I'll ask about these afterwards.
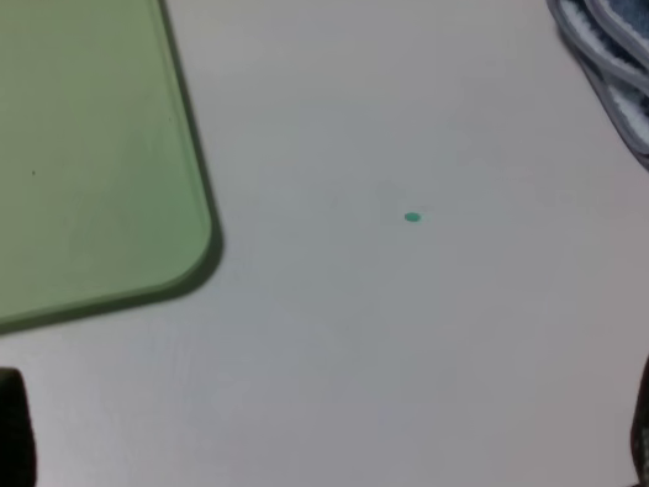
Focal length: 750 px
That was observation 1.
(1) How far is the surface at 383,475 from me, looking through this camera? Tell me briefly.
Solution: Roughly 33.7 centimeters.
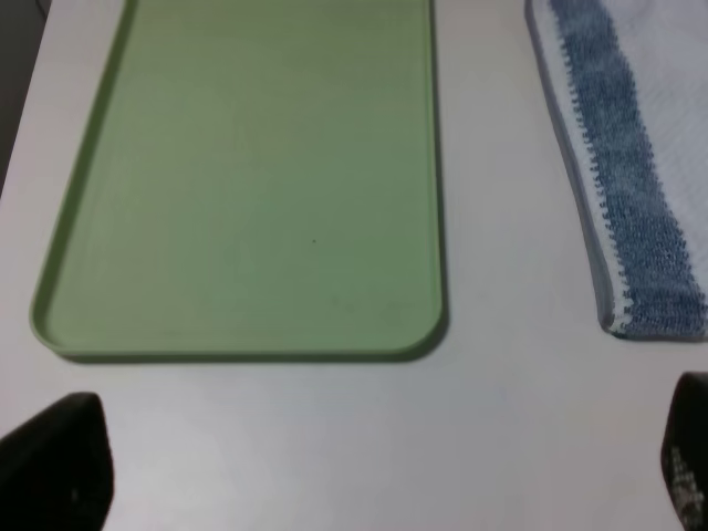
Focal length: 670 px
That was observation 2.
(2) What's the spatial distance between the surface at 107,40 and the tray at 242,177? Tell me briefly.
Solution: Looks like 19.9 centimeters.
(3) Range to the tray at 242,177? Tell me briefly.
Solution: The camera is 47.9 centimeters from the tray at 242,177.
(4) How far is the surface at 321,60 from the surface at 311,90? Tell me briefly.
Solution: Straight line: 3.4 centimeters.
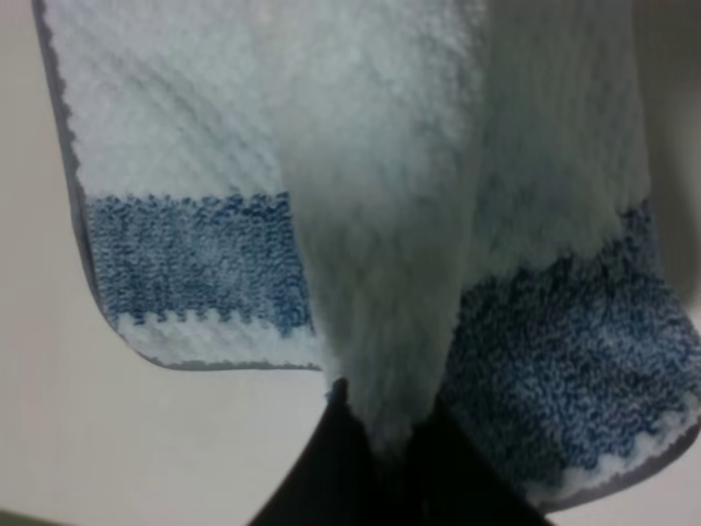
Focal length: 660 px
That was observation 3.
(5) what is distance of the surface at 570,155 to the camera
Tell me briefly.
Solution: Looks like 17.9 centimeters.
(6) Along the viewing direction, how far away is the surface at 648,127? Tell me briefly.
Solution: Its depth is about 18.2 centimeters.
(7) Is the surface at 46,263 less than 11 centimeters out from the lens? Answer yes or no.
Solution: No.
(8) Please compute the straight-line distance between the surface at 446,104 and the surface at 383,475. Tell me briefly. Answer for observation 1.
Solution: Around 22.1 centimeters.
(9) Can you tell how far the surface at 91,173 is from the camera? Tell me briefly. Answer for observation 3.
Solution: It's roughly 22.9 centimeters from the lens.
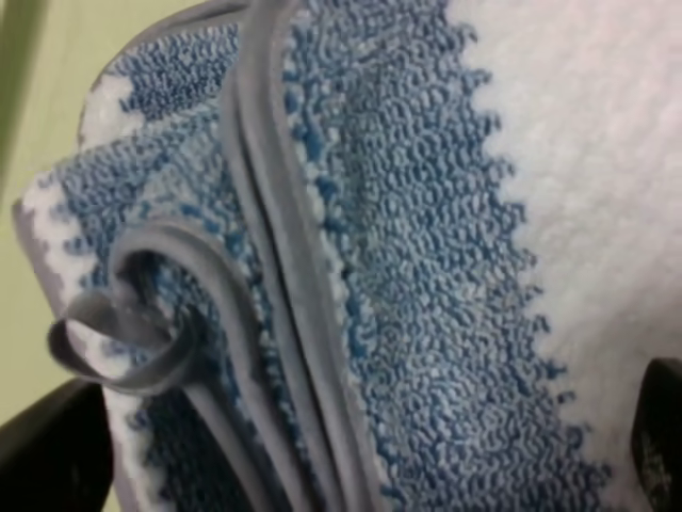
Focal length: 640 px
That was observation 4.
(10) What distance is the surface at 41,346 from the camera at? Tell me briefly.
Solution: It's about 19.1 centimeters away.
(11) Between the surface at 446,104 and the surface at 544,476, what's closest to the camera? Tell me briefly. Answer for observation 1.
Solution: That would be the surface at 544,476.
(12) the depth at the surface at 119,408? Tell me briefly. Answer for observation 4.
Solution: The depth is 10.4 centimeters.
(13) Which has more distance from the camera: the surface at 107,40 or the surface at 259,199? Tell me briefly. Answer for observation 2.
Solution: The surface at 107,40 is the more distant one.
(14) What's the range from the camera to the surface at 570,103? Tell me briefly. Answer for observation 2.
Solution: 50.2 centimeters from the camera.
